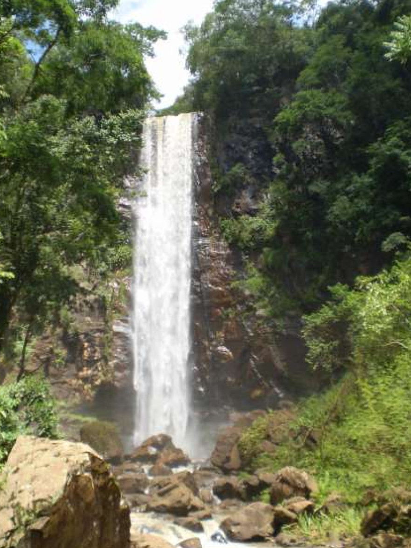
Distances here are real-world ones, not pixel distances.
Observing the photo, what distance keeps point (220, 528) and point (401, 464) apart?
3969mm

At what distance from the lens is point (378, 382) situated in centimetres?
1145

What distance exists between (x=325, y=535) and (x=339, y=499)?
1.06m

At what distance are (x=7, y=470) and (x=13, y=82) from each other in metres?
9.72

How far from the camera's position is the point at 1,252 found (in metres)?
11.8

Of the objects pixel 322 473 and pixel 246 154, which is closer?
pixel 322 473

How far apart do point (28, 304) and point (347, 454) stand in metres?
8.27

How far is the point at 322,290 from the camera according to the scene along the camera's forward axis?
2109cm

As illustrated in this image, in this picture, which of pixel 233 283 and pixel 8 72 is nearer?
pixel 8 72

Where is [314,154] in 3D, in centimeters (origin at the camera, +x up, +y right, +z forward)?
(491, 448, 2242)

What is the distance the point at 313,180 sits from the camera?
22101mm

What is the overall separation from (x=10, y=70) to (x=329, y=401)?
1185cm

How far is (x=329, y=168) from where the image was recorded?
22.2 metres

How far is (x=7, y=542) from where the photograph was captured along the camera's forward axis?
17.9ft

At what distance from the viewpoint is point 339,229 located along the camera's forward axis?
19384 millimetres

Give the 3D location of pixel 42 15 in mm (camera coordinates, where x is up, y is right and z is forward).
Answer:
(5570, -3522, 11560)

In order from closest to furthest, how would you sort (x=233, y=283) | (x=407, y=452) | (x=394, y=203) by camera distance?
(x=407, y=452) < (x=394, y=203) < (x=233, y=283)

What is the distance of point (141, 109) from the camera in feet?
43.7

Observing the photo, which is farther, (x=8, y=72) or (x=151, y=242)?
(x=151, y=242)

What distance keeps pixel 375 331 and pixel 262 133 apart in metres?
15.6

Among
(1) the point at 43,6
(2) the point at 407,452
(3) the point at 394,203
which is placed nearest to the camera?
(2) the point at 407,452

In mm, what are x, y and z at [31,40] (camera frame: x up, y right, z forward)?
(5325, -3955, 12218)

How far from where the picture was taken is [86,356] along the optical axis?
70.1 feet
